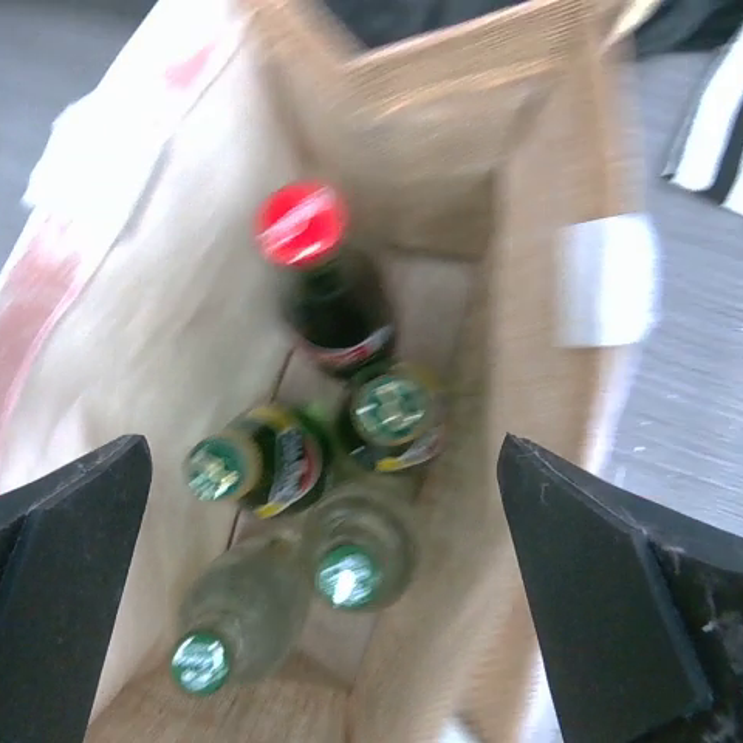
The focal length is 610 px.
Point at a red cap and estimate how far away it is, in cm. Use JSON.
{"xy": [302, 225], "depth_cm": 18.8}
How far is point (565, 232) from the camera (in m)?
0.210
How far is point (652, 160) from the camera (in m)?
0.417
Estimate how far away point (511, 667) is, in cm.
18.3
